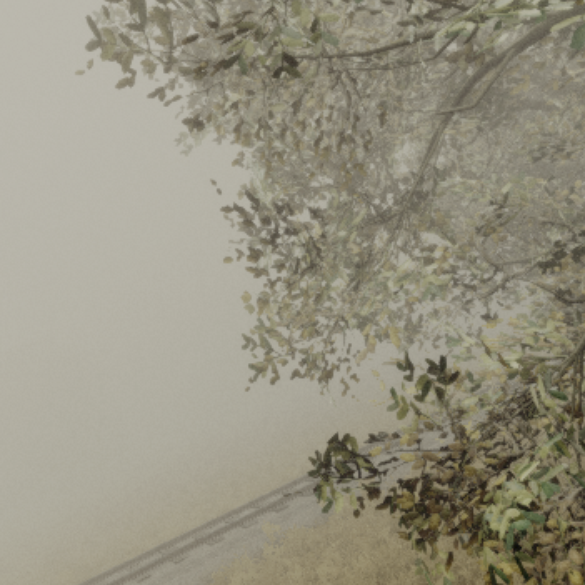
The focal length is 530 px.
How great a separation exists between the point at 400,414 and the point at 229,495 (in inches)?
763

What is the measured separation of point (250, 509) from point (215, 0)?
53.4 feet

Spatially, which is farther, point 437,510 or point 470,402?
point 470,402

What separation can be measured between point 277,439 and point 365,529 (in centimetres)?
2229

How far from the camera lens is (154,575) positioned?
14.1 m

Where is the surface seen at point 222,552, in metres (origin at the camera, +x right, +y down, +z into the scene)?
(-1.99, 6.92, 14.53)

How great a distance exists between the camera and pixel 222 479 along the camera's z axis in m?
28.6

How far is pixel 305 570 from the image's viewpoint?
11384 mm

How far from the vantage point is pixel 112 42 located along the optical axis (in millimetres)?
4483

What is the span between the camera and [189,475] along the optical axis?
3381cm

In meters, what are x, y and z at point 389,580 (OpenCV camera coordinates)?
(1.69, 5.30, 10.45)

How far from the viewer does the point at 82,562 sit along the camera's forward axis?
20.4 metres

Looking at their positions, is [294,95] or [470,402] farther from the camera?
[470,402]

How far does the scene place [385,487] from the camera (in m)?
16.0

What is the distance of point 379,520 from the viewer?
43.9 feet

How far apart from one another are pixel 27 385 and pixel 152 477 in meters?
22.8

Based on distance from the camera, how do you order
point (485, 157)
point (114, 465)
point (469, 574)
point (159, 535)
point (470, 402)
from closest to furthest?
1. point (470, 402)
2. point (469, 574)
3. point (485, 157)
4. point (159, 535)
5. point (114, 465)

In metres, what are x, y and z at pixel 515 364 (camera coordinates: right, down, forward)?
(2.32, 0.74, 6.06)

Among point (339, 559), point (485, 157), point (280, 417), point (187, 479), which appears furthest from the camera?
point (280, 417)

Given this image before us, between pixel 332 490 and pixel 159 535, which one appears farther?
pixel 159 535
